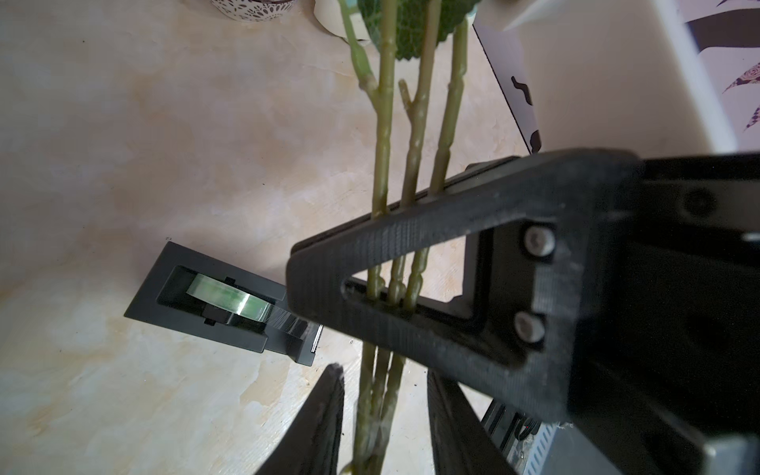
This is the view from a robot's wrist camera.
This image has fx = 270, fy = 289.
The lateral correction needed for the tape located at 230,302 is to the left.
From the viewpoint of this photo, the tape located at 230,302 is 0.158 m away.
